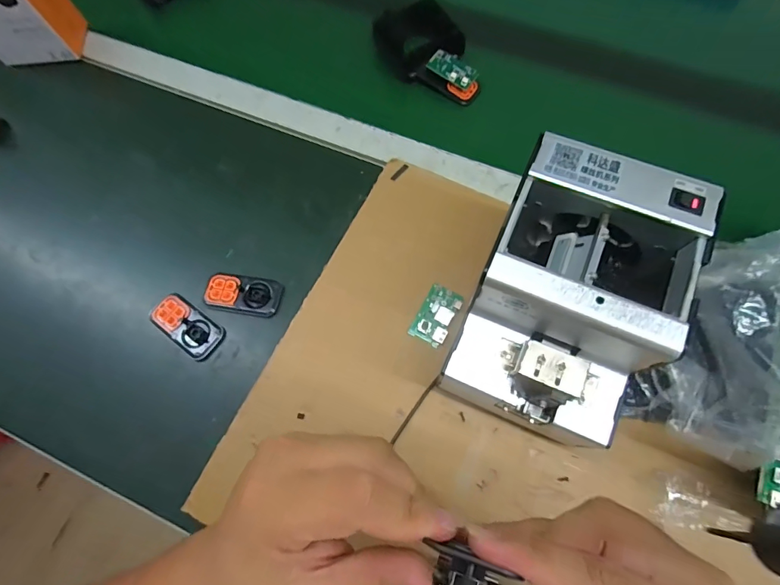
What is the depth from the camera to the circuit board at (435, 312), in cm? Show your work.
Opposite edges: (450, 289), (423, 341)
Real size parallel to the image plane ≈ 5.4 cm
Apparent size = √((450 - 423)² + (341 - 289)²) = 59 px
Focal length ≈ 430 px
Depth = focal length × real size / apparent size = 430 × 5.4 / 59 = 39.4 cm
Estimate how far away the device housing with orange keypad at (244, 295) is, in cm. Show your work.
Opposite edges: (206, 287), (280, 301)
Real size parallel to the image plane ≈ 7.5 cm
Apparent size = √((280 - 206)² + (301 - 287)²) = 75 px
Depth = focal length × real size / apparent size = 430 × 7.5 / 75 = 43.0 cm
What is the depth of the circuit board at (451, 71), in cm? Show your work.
Opposite edges: (432, 55), (474, 81)
Real size parallel to the image plane ≈ 5.7 cm
Apparent size = √((474 - 432)² + (81 - 55)²) = 49 px
Depth = focal length × real size / apparent size = 430 × 5.7 / 49 = 50.0 cm
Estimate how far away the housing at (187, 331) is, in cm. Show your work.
Opposite edges: (158, 303), (215, 350)
Real size parallel to the image plane ≈ 7.2 cm
Apparent size = √((215 - 158)² + (350 - 303)²) = 74 px
Depth = focal length × real size / apparent size = 430 × 7.2 / 74 = 41.8 cm
